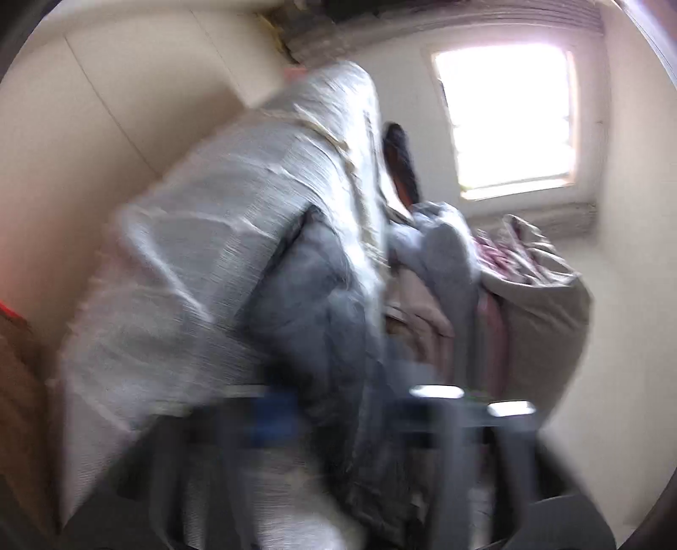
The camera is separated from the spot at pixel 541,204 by 7.2 ft.
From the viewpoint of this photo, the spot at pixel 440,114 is 4.8 ft away.
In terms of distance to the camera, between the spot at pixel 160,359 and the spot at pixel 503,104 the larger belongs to the spot at pixel 503,104.
